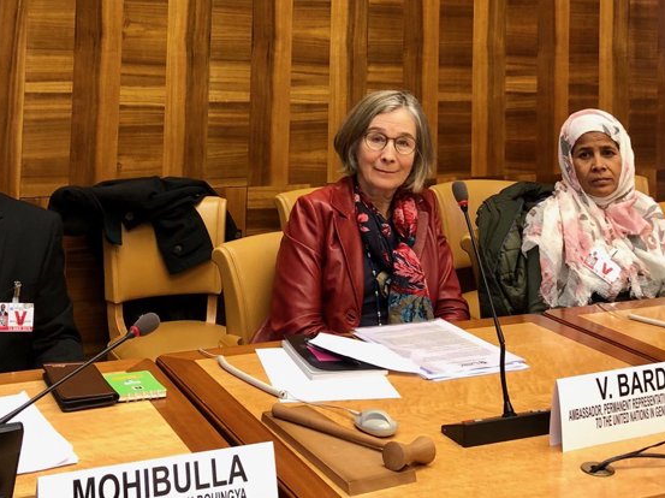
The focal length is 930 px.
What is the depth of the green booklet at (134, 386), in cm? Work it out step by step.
Opposite edges: (102, 374), (166, 395)
Actual size ~ 14.4 cm
Size in the image = sqrt((166 - 102)**2 + (395 - 374)**2) = 67 px
Distance = focal length * actual size / size in the image = 930 * 14.4 / 67 = 199.9 cm
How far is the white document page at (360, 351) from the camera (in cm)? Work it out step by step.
Opposite edges: (313, 337), (425, 372)
Actual size ~ 27.5 cm
Size in the image = sqrt((425 - 313)**2 + (372 - 337)**2) = 117 px
Distance = focal length * actual size / size in the image = 930 * 27.5 / 117 = 218.6 cm
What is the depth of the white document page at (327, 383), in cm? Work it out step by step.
Opposite edges: (259, 362), (401, 395)
Actual size ~ 31.8 cm
Size in the image = sqrt((401 - 259)**2 + (395 - 362)**2) = 146 px
Distance = focal length * actual size / size in the image = 930 * 31.8 / 146 = 202.6 cm
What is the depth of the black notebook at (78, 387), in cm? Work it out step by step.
Opposite edges: (51, 394), (118, 394)
Actual size ~ 13.6 cm
Size in the image = 118 - 51 = 67 px
Distance = focal length * actual size / size in the image = 930 * 13.6 / 67 = 188.8 cm
